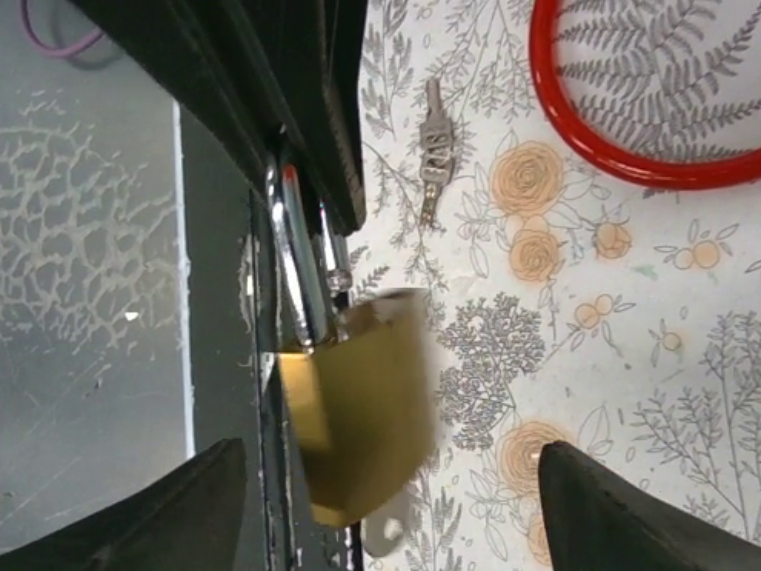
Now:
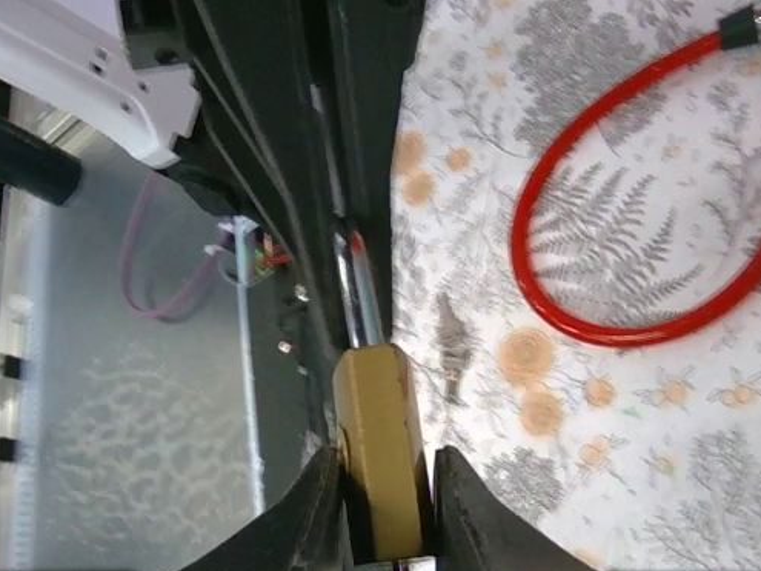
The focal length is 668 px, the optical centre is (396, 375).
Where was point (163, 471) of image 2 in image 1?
[74, 258]
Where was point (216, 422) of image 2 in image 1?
[137, 207]
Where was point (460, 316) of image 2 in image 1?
[452, 114]
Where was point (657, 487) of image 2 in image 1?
[659, 366]
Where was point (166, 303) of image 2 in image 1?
[78, 42]
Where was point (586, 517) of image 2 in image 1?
[568, 388]
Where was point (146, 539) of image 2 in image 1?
[55, 335]
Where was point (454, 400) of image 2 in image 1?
[430, 222]
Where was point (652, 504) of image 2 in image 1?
[650, 385]
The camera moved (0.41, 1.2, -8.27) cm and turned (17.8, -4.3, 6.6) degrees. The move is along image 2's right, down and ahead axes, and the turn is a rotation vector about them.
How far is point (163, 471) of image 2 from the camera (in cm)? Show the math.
Same point in image 1: (74, 258)
Lens distortion: small
Corrected for the turn = (74, 258) rotated by (-17.8, 4.3, -6.6) degrees = (134, 501)
Disparity in y = 501 − 471 = 30 px
Pixels from centre = 501 − 375 = 126 px
Depth = (focal length × move down − pixels from centre × move ahead) / disparity = (668 × 1.2 − 126 × (-8.27)) / 30 = (801.6 − (-1042.02)) / 30 = 1843.62 / 30 = 61.5 cm
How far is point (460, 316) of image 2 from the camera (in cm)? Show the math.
Same point in image 1: (452, 114)
Lens distortion: small
Corrected for the turn = (452, 114) rotated by (-17.8, 4.3, -6.6) degrees = (480, 325)
Disparity in x = 480 − 460 = 20 px
Pixels from centre = 480 − 396 = 84 px
Depth = (focal length × move right − pixels from centre × move ahead) / disparity = (668 × 0.41 − 84 × (-8.27)) / 20 = (273.88 − (-694.68)) / 20 = 968.56 / 20 = 48.4 cm
